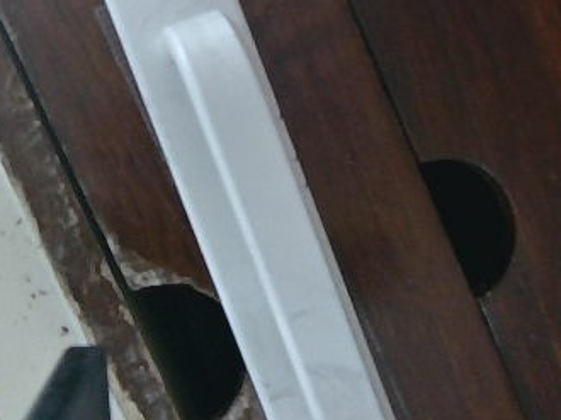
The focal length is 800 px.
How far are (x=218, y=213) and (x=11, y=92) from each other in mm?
57

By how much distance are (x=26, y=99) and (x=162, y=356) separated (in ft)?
0.226

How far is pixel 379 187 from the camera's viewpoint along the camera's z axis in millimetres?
200

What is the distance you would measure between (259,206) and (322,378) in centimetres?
3.9

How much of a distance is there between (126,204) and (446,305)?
8.5cm

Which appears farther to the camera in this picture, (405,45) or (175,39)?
(405,45)

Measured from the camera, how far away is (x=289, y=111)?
0.193m

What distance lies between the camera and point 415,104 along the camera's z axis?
19.9 cm

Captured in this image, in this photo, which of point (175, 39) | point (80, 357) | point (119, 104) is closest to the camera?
point (80, 357)

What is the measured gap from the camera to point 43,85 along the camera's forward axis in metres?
0.182

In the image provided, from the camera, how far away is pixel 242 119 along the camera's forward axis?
6.35 inches

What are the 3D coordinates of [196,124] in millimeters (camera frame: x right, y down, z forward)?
(-18, -18, 169)

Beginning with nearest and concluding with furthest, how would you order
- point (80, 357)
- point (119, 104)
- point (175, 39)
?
point (80, 357) < point (175, 39) < point (119, 104)

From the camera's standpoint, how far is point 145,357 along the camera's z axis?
19.4cm

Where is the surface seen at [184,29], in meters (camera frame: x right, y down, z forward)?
(-0.020, -0.037, 0.163)

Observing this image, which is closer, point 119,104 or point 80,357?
point 80,357

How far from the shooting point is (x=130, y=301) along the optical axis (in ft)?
0.634

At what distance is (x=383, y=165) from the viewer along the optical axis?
199mm

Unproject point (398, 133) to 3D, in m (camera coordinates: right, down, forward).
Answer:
(0.030, -0.019, 0.199)

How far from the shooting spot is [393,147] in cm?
19.9

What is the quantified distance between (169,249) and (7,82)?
0.054 m

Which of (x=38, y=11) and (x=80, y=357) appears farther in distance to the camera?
(x=38, y=11)

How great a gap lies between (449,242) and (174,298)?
0.234 ft
